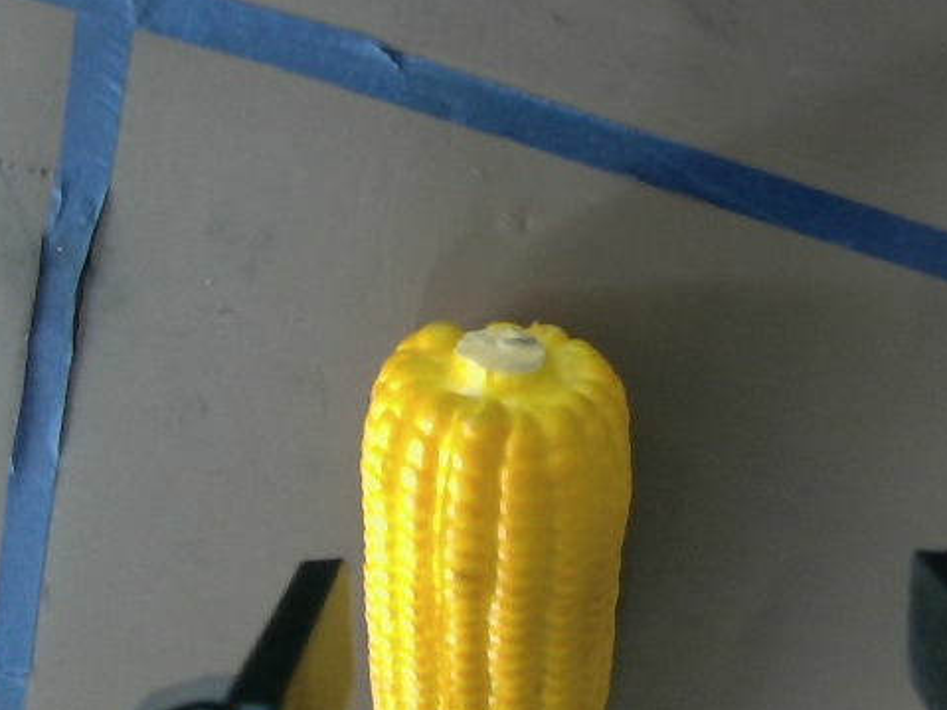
What left-right shift would put the TCP in line with the corn? (Unit: centimetres) Left: 2 centimeters
